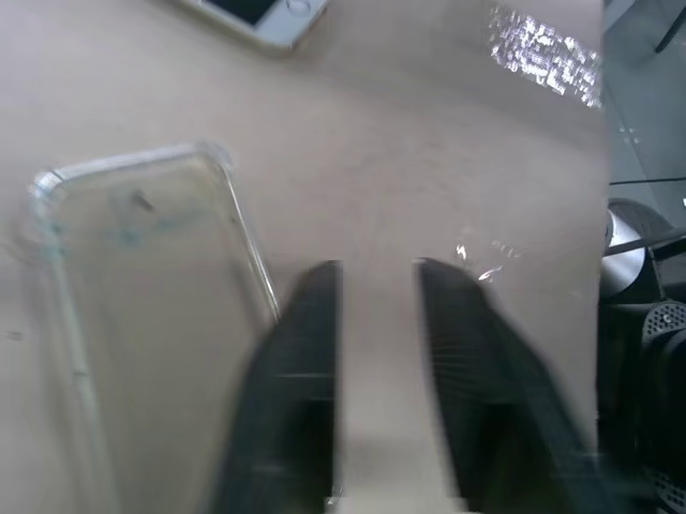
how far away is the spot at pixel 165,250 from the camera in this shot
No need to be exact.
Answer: 0.14 metres
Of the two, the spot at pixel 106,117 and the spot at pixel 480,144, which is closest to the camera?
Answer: The spot at pixel 106,117
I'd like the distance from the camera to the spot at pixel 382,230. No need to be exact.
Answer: 0.16 metres
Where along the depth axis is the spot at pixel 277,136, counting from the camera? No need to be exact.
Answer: 0.16 metres
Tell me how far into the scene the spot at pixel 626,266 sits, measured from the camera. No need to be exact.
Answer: 0.31 metres
